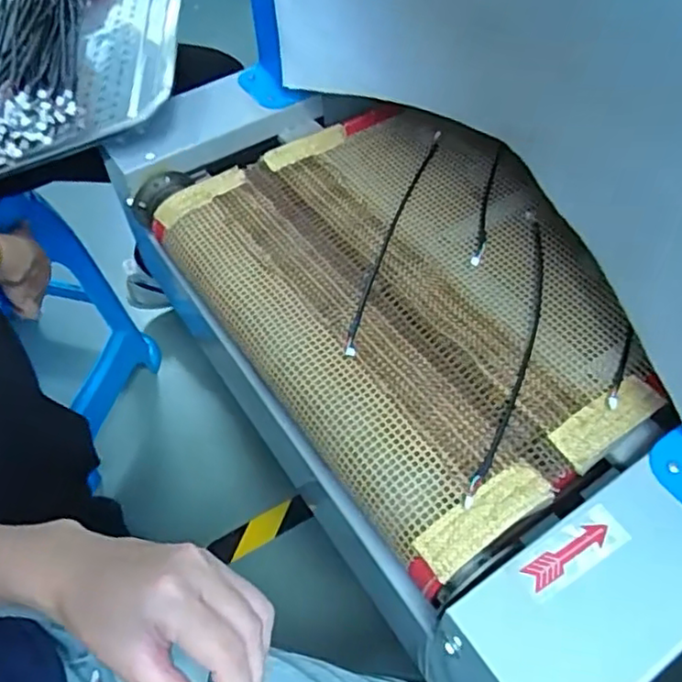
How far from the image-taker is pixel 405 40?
54.2cm

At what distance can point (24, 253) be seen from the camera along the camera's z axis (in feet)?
2.318

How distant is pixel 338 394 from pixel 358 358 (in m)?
0.030

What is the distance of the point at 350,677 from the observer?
1.612 feet

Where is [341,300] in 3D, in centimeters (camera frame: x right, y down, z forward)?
(0.0, -3.2, 48.7)

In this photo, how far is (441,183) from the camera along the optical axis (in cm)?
56.9

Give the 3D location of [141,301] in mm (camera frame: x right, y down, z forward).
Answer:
(-368, -74, 1164)

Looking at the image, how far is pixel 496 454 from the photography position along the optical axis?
40.7cm

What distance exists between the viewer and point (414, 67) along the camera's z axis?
1.834 ft

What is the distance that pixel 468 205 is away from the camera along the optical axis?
1.811 ft

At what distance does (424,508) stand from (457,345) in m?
0.127

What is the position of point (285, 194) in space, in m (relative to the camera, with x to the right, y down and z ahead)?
(-0.050, -0.131, 0.562)

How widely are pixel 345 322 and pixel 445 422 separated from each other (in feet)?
0.356

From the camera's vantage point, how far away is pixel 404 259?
20.12 inches

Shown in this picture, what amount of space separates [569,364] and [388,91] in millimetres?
304

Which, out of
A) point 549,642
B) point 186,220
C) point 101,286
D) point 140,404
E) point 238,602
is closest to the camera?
point 238,602

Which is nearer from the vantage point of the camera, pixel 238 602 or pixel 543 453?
pixel 238 602

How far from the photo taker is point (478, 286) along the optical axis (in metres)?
0.494

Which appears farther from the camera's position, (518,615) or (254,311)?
(254,311)

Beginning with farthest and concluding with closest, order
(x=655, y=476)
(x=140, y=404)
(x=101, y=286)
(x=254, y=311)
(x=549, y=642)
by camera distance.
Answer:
(x=140, y=404), (x=101, y=286), (x=254, y=311), (x=655, y=476), (x=549, y=642)

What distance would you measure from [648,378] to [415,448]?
177 mm

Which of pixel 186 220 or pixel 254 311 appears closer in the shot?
pixel 254 311
